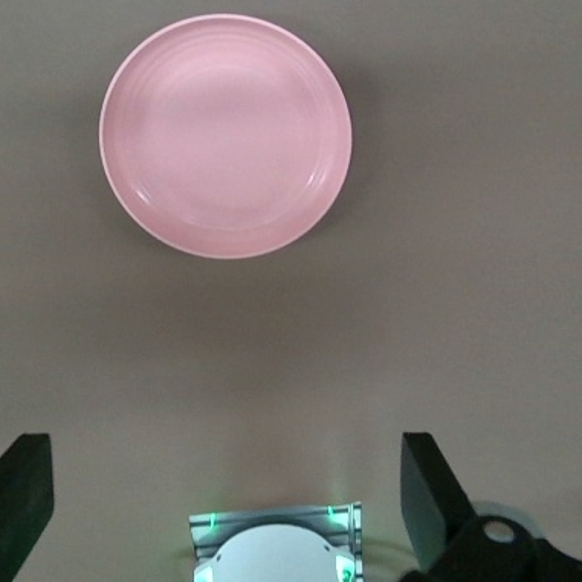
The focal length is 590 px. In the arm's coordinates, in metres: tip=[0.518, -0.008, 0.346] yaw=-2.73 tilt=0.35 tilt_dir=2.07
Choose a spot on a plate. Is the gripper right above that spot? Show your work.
Plate: pixel (225, 135)
Where the gripper would land: (238, 117)
Offset right in the picture ≈ -0.011 m
Offset up in the picture ≈ -0.015 m
Picture right, in the arm's axes = (cos(yaw), sin(yaw)) = (cos(-2.73), sin(-2.73)) = (-0.916, -0.400)
Picture up, in the arm's axes = (-sin(yaw), cos(yaw)) = (0.400, -0.916)
Move = offset right · picture right + offset up · picture up = -0.011 · (-0.916, -0.400) + (-0.015) · (0.400, -0.916) = (0.004, 0.018) m
Target = tip + move = (0.518, -0.008) + (0.004, 0.018) = (0.522, 0.010) m
Length of the move = √(0.004² + 0.018²) = 0.018 m
Lined up (within 0.02 m)? 0.018 < 0.02, so yes
